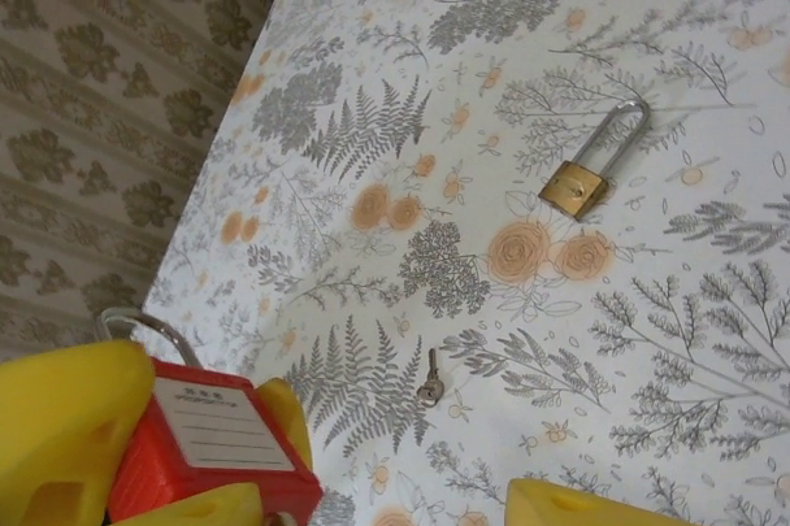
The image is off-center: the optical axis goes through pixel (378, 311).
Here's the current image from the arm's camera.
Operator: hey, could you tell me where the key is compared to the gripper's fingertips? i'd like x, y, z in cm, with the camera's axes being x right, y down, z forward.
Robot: (3.2, 1.6, 22.8)
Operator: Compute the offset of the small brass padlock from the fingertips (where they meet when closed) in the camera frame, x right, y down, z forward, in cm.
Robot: (10.9, -10.4, 19.0)
